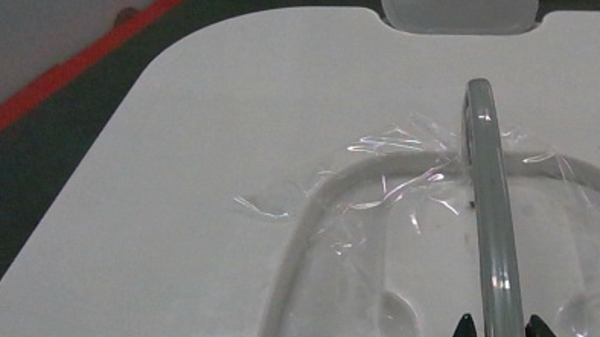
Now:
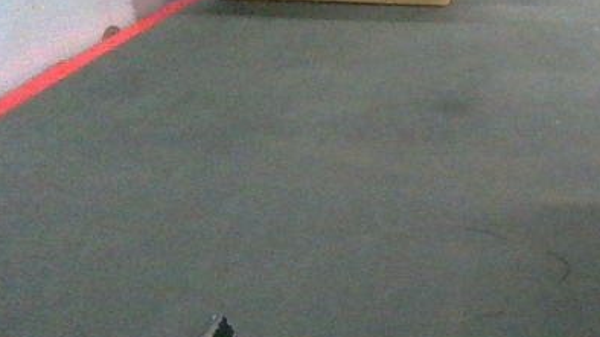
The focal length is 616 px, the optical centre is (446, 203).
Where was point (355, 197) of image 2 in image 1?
out of view
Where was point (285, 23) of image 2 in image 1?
[338, 2]
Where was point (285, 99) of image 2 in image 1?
hidden
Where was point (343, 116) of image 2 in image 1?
hidden
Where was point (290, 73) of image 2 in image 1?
hidden
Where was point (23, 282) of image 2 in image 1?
out of view
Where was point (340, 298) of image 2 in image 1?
out of view
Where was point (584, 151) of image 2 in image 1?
out of view
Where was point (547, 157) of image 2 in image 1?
out of view
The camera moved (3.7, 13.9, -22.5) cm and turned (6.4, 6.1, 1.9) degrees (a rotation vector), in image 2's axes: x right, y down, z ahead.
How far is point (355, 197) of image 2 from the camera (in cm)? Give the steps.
Match in image 1: out of view, so can't triangulate
Estimated depth ≈ 56.6 cm
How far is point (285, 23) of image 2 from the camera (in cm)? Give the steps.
Match in image 1: (338, 2)
Lens distortion: small
Corrected for the turn = (338, 2) rotated by (-6.4, -6.1, -1.9) degrees = (268, 77)
Shift in y = 77 - 23 = 54 px
Pixels from centre = 77 - 203 = -126 px
Depth = (focal length × move down - pixels from centre × move ahead) / shift = (616 × 13.9 - (-126) × (-22.5)) / 54 = (8562.4 - 2835) / 54 = 5727.4 / 54 = 106.1 cm
